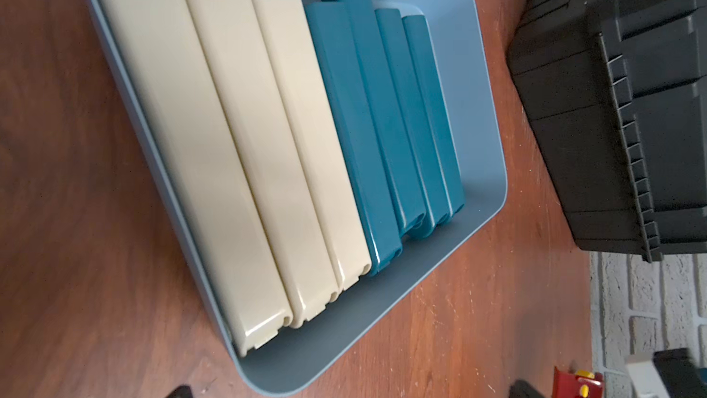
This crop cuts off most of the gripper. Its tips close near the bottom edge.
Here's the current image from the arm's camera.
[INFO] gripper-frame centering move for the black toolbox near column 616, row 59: Right by 28 cm, up by 7 cm
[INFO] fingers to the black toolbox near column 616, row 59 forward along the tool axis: 30 cm
